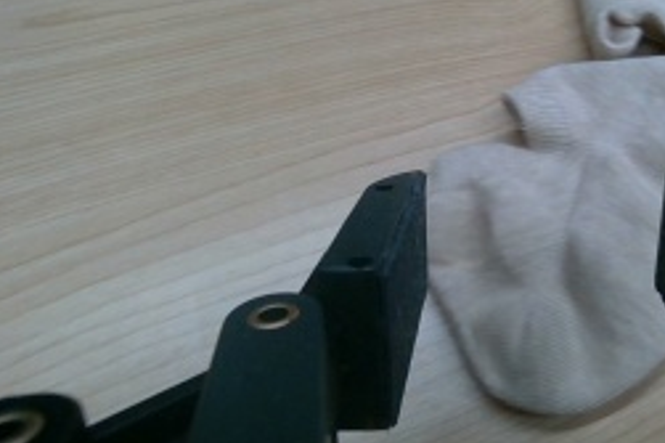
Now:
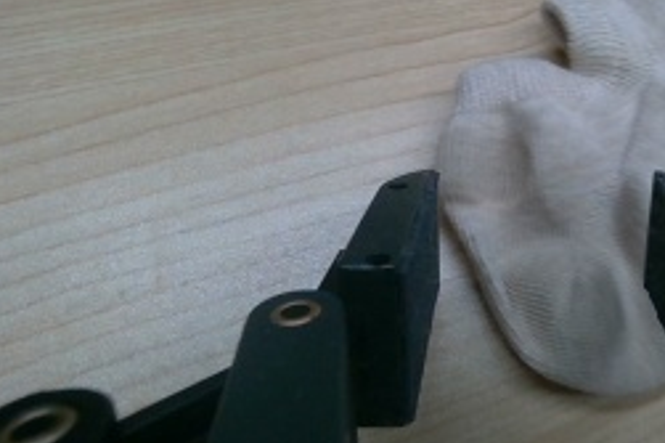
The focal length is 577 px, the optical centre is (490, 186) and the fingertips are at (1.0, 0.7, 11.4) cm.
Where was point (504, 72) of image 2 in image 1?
[468, 156]
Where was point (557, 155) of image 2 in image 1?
[513, 221]
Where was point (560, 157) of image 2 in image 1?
[515, 223]
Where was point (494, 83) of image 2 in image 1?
[460, 166]
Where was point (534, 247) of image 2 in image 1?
[496, 297]
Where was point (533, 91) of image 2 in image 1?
[493, 169]
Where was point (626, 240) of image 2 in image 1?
[571, 287]
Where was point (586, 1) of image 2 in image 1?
[537, 90]
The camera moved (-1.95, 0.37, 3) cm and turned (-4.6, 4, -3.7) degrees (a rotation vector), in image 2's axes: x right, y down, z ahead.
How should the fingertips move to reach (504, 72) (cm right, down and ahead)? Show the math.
Match in image 1: (468, 156)
Lens distortion: small
With the camera's turn undone = (468, 156) rotated by (4.6, -4, 3.7) degrees = (431, 106)
Shift in x = 431 - 504 = -73 px
Pixels from centre = 431 - 490 = -59 px
Depth = (focal length × move right - pixels from centre × move ahead) / shift = (577 × (-1.95) - (-59) × 3) / (-73) = (-1125.15 - (-177)) / (-73) = -948.15 / (-73) = 13.0 cm
Right of the camera = (x - centre x) × depth / focal length = (504 - 490) × 13.0 / 577 = 0.3 cm
Down from the camera = (y - centre y) × depth / focal length = (72 - 186) × 13.0 / 577 = -2.6 cm
Offset = (right, down, depth) - fingertips = (0.3, -2.6, 13.0) - (1.0, 0.7, 11.4) = (-0.7, -3.3, 1.6) cm
Would closing now pinch that exact spot? no
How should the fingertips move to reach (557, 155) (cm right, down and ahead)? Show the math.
Match in image 1: (513, 221)
Lens distortion: small
With the camera's turn undone = (513, 221) rotated by (4.6, -4, 3.7) degrees = (472, 175)
Shift in x = 472 - 557 = -85 px
Pixels from centre = 472 - 490 = -18 px
Depth = (focal length × move right - pixels from centre × move ahead) / shift = (577 × (-1.95) - (-18) × 3) / (-85) = (-1125.15 - (-54)) / (-85) = -1071.15 / (-85) = 12.6 cm
Right of the camera = (x - centre x) × depth / focal length = (557 - 490) × 12.6 / 577 = 1.5 cm
Down from the camera = (y - centre y) × depth / focal length = (155 - 186) × 12.6 / 577 = -0.7 cm
Offset = (right, down, depth) - fingertips = (1.5, -0.7, 12.6) - (1.0, 0.7, 11.4) = (0.5, -1.4, 1.2) cm
Would closing now pinch that exact spot? no
